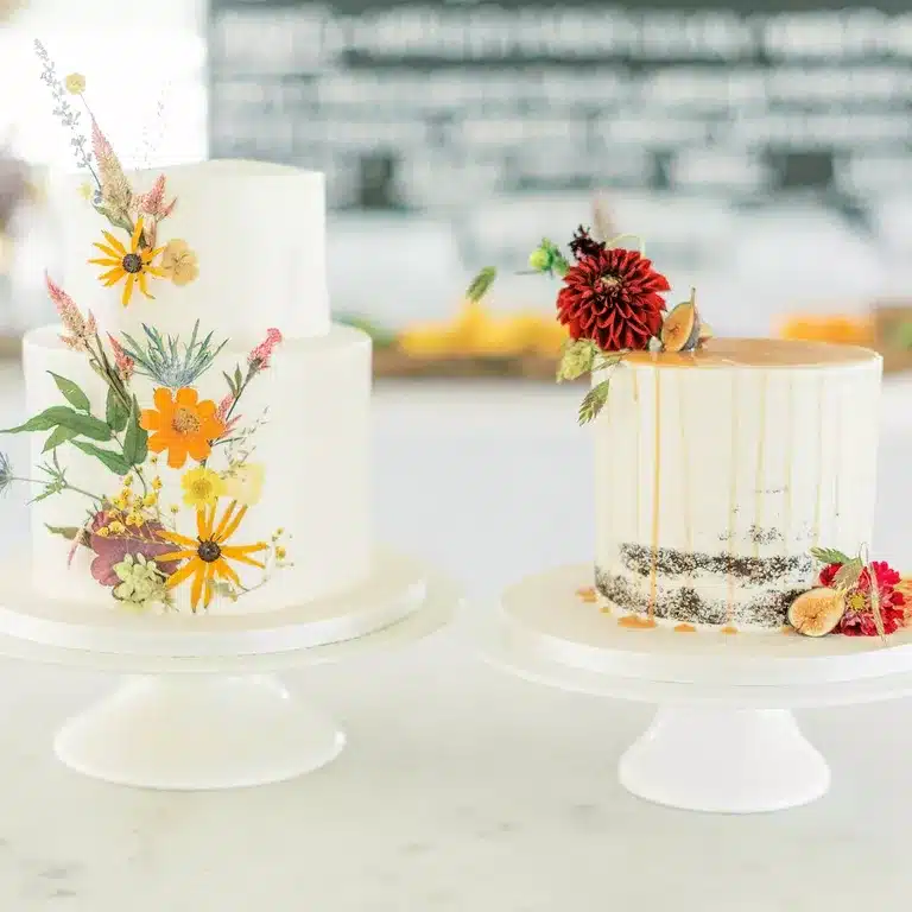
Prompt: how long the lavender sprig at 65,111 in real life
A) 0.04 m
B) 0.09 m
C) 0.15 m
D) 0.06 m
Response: B)

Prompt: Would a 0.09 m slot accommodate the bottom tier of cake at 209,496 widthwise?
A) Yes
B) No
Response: B)

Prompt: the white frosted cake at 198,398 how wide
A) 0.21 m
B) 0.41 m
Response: A)

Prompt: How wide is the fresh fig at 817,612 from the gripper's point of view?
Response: 0.03 m

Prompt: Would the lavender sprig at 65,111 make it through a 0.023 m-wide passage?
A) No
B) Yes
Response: B)

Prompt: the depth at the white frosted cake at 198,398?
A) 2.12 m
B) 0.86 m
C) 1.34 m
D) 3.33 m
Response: C)

